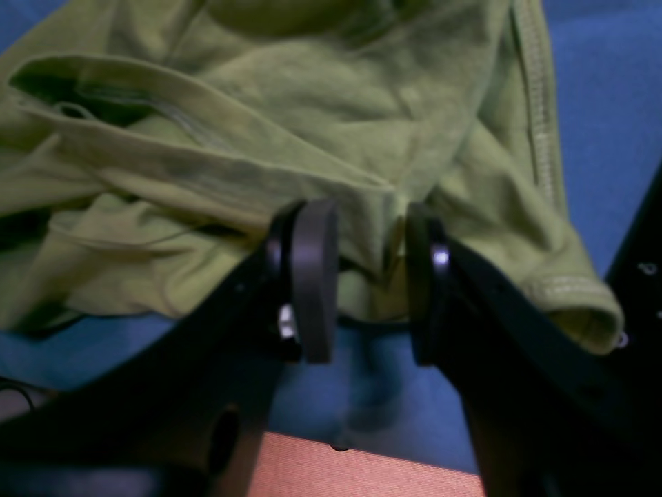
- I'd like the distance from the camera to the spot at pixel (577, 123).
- 118 millimetres
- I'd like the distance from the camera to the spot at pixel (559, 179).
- 114 millimetres
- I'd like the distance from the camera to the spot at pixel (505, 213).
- 107 millimetres
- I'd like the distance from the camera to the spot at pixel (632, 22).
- 110 millimetres
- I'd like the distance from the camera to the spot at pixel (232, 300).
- 77 millimetres
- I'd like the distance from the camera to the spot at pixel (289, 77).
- 135 millimetres
